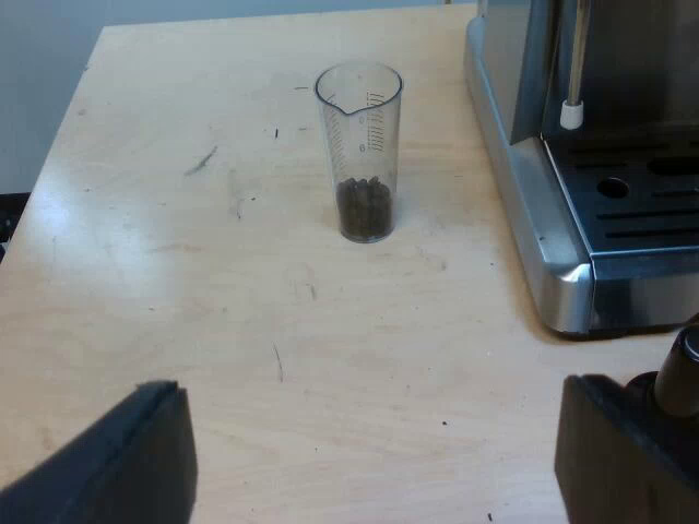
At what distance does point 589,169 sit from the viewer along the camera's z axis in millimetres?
410

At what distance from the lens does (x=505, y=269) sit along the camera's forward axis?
43.2 centimetres

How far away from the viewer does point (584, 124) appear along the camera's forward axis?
0.429 meters

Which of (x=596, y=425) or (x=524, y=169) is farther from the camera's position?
(x=524, y=169)

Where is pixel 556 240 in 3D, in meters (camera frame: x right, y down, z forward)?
(0.112, -0.022, 0.376)

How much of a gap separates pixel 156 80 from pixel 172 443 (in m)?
0.560

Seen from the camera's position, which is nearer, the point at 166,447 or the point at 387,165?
the point at 166,447

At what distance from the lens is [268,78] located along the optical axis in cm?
60.1

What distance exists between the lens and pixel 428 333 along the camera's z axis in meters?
0.400

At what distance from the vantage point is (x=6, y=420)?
1.224 feet

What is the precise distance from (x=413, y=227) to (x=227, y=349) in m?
0.155

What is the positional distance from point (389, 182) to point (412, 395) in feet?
0.447

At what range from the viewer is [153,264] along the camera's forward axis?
44.9cm

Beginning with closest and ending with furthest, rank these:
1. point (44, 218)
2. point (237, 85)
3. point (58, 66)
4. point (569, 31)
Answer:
1. point (569, 31)
2. point (44, 218)
3. point (237, 85)
4. point (58, 66)

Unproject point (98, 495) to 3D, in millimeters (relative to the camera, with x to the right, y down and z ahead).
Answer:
(-32, 27, 82)

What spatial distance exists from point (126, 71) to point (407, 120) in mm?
273

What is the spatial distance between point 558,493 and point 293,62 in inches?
17.71

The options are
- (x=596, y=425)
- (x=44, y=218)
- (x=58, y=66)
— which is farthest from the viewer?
(x=58, y=66)

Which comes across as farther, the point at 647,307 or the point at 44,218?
the point at 44,218

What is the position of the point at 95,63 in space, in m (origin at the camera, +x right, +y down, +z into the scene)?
(-0.248, -0.203, 0.631)

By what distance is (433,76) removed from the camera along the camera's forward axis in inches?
23.30

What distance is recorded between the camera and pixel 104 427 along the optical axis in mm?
96
